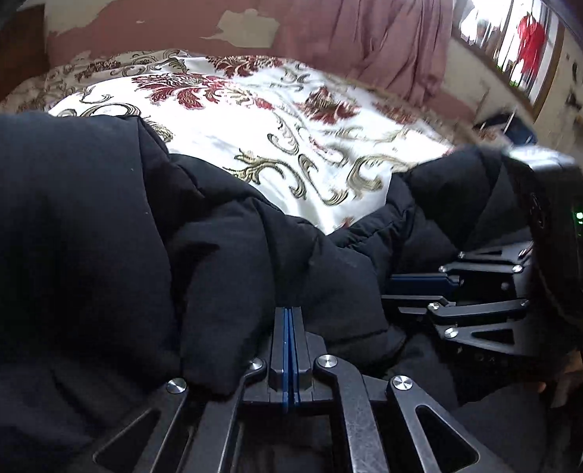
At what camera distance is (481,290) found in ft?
0.39

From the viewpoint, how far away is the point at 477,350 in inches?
2.80

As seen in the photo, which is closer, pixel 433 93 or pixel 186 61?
pixel 186 61

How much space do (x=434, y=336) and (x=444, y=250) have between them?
0.285ft

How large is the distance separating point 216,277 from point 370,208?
189 mm

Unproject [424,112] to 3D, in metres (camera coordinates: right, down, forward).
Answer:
(0.513, -0.486, 0.749)

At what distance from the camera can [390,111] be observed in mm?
592

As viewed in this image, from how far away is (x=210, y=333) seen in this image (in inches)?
2.93

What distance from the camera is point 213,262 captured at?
9.0 centimetres

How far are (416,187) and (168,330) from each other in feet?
0.74

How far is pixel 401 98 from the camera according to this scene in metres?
0.76

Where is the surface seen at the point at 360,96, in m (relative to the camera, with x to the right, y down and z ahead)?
(0.190, -0.386, 0.571)

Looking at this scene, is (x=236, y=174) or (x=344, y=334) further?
(x=236, y=174)

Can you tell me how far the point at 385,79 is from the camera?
736 mm

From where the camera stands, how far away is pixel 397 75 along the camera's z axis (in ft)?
2.35

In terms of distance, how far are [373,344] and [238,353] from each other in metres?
0.07

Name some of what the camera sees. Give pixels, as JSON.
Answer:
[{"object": "dark padded jacket", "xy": [91, 235]}]
